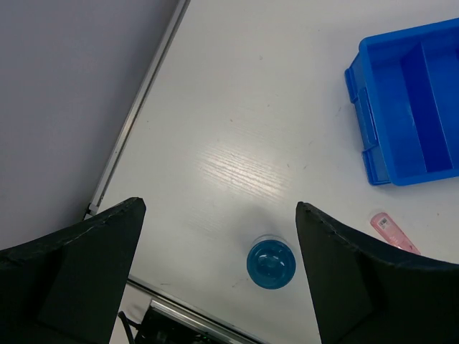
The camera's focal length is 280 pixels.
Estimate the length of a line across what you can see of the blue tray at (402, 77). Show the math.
Actual size ≈ 19.8 cm
Edges: (398, 30), (426, 181)
Apparent size = √((426 − 398)² + (181 − 30)²) = 154 px
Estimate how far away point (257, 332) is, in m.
0.43
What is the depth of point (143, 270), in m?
0.46
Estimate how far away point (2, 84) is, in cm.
29.5
